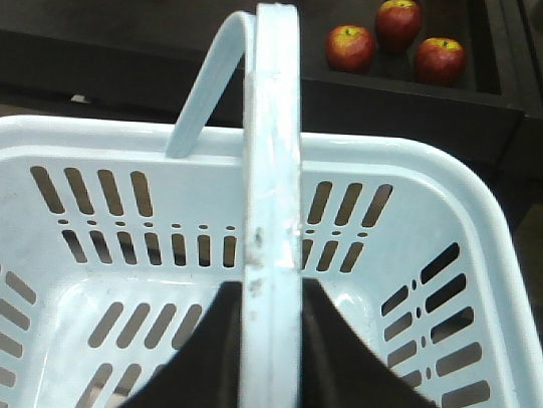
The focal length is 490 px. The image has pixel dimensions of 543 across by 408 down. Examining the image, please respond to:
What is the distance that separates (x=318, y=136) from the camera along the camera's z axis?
255mm

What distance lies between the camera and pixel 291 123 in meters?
0.133

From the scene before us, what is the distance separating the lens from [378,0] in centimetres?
94.6

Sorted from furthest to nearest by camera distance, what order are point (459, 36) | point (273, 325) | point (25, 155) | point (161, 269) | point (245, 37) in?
point (459, 36), point (161, 269), point (25, 155), point (245, 37), point (273, 325)

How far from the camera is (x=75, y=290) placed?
0.345 meters

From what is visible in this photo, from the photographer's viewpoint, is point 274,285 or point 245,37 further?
point 245,37

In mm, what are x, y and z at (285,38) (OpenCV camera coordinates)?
(4, -50, 149)

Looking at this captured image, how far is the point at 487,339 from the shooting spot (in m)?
0.220

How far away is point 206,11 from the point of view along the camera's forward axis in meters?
0.902

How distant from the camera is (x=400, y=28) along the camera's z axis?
2.575ft

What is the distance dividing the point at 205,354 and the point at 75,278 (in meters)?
0.291

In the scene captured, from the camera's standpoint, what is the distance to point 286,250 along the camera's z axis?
11.5 centimetres

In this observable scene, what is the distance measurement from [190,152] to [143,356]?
0.156m

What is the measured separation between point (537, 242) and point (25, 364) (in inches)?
32.84

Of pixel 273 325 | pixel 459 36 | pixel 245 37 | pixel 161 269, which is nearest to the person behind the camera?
pixel 273 325

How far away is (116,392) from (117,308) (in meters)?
0.054

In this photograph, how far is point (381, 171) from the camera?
0.855 feet

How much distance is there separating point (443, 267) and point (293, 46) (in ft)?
0.616

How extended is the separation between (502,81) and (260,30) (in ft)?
2.029

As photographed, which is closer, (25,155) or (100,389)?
(25,155)

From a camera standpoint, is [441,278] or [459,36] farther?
[459,36]

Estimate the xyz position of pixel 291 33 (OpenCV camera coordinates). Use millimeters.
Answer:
(6, -52, 150)

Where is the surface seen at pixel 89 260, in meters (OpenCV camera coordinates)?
(-0.124, 0.039, 0.341)
